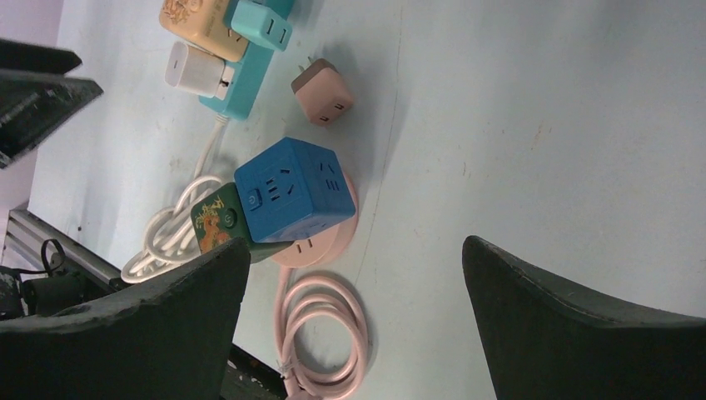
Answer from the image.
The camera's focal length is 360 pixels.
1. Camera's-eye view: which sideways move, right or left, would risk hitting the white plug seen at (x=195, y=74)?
Left
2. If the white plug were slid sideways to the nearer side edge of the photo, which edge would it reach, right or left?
Left
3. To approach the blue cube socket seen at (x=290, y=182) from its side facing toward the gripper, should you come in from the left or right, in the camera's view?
Right
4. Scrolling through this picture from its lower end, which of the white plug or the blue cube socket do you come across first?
The blue cube socket
